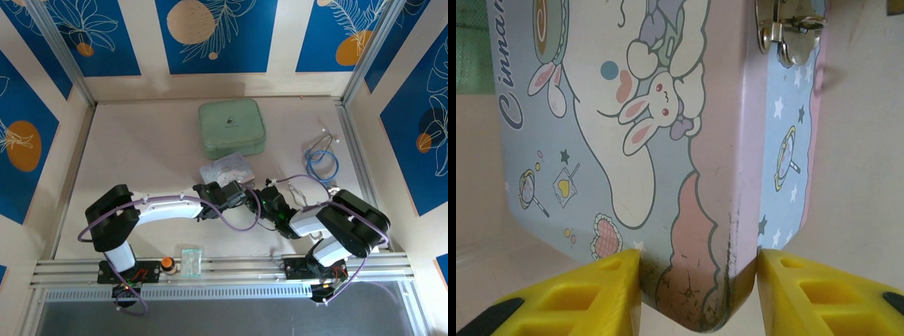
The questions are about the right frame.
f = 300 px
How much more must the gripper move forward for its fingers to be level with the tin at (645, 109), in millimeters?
5 mm
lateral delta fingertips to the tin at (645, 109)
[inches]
0.6 in to the left
